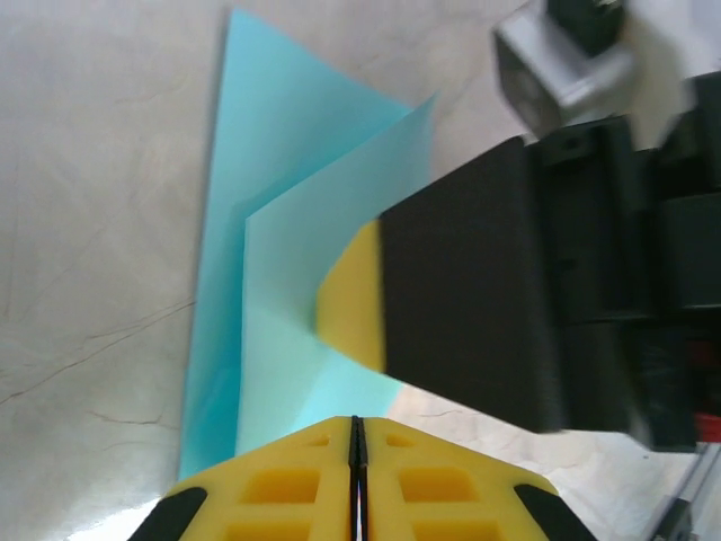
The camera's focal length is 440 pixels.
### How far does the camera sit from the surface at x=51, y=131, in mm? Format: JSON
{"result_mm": 97}

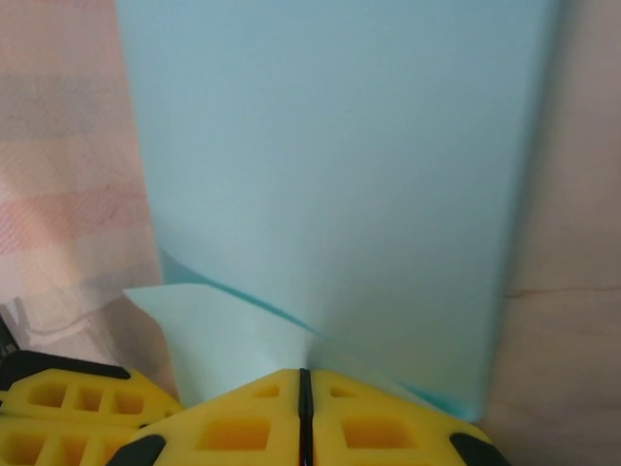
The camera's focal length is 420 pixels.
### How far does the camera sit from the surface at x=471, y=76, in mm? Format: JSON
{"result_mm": 56}

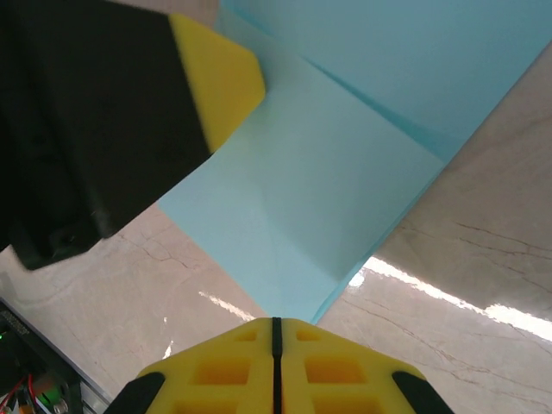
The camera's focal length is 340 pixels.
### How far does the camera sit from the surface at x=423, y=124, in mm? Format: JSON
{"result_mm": 95}

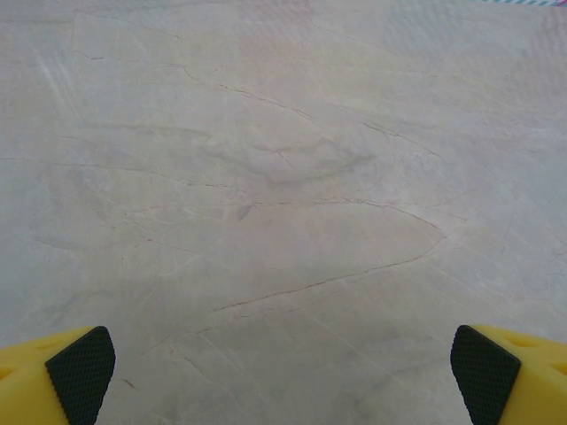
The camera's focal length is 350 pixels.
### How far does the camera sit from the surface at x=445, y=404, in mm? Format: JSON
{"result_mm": 130}

